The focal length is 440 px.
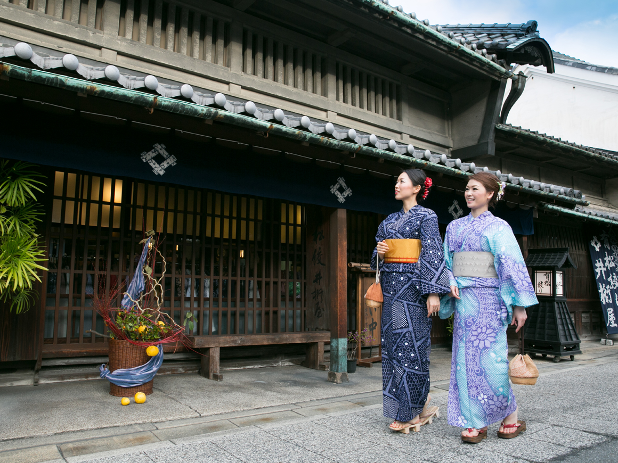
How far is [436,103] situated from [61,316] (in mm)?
8125

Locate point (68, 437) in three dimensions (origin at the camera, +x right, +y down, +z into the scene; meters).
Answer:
(-1.96, 1.68, 3.63)

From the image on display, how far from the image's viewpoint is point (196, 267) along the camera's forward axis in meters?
6.71

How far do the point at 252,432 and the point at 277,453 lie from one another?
568 mm

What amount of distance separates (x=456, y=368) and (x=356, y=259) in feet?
15.5

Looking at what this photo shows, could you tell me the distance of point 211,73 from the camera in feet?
21.1

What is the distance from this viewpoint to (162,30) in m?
6.25

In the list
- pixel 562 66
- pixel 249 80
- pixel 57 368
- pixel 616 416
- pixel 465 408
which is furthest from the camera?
pixel 562 66

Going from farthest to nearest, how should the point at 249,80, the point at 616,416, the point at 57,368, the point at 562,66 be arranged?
the point at 562,66, the point at 249,80, the point at 57,368, the point at 616,416

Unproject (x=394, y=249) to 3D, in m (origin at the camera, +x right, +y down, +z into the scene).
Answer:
(0.80, 0.17, 4.17)

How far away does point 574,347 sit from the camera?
9.05 m

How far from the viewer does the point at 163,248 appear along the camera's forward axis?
6.41 m

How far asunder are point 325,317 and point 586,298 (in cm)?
926

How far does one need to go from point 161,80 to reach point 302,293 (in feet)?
13.2

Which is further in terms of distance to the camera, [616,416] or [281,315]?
[281,315]

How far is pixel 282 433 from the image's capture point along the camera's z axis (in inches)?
150

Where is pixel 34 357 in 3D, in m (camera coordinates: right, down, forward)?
(-3.30, 1.52, 5.36)

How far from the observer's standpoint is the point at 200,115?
447 cm

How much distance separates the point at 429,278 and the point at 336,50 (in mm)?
5402

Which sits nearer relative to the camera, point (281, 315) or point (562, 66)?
point (281, 315)

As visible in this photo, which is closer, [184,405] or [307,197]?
[184,405]

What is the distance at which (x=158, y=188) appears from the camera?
6.54m

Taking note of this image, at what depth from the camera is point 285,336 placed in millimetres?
6646
